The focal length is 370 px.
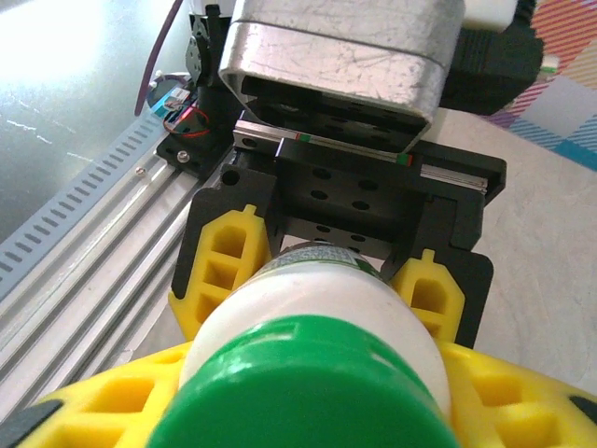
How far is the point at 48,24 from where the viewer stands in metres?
0.50

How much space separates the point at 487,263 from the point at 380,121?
62 mm

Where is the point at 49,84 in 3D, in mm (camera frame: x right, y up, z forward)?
(-300, 173, 446)

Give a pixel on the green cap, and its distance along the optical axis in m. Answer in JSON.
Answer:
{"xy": [298, 392], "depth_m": 0.044}

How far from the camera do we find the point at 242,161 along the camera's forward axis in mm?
131

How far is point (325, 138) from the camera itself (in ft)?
0.41

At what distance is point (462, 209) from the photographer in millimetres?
120

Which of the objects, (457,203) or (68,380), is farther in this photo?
(68,380)

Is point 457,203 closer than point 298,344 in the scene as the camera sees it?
No

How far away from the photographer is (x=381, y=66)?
2.60 inches

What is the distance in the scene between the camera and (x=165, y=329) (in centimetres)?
33.2

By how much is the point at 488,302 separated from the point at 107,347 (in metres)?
0.40

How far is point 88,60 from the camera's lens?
47.8cm

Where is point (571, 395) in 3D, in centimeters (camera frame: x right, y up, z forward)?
(4.8, -3.0, 6.3)

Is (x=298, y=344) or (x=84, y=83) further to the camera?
(x=84, y=83)

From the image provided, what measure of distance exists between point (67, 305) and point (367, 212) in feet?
1.02

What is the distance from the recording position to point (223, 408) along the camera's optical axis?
1.76 inches

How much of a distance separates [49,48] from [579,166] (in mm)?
787
